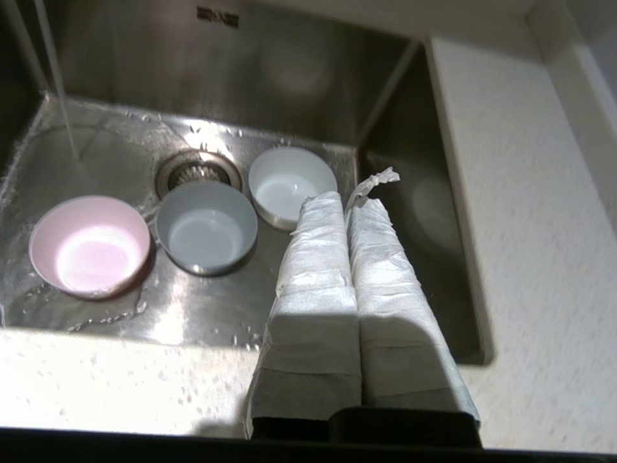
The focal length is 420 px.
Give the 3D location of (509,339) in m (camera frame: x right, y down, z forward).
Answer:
(0.150, 0.081, 0.310)

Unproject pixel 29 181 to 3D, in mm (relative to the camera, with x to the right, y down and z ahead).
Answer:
(-357, -64, 522)

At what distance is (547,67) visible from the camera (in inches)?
20.01

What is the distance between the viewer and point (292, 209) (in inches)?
22.84

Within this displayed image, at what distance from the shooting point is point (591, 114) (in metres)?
0.448

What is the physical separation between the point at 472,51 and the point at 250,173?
0.310 meters

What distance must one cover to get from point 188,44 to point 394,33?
0.839 feet

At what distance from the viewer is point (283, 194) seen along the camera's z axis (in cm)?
58.6

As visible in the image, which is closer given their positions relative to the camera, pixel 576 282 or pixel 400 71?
pixel 576 282

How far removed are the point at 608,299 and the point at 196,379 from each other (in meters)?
0.340

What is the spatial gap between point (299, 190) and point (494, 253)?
305mm

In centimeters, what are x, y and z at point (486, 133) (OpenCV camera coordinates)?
(18.2, -10.0, 42.6)

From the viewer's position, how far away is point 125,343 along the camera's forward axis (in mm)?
247

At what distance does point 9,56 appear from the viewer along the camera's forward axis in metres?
0.502

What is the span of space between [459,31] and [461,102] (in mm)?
129

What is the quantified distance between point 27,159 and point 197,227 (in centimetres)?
24.3

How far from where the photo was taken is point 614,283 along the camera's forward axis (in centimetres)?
36.1

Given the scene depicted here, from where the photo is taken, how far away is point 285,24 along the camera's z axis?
49.4 cm

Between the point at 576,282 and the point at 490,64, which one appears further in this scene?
the point at 490,64

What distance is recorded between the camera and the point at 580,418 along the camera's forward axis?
0.295 m
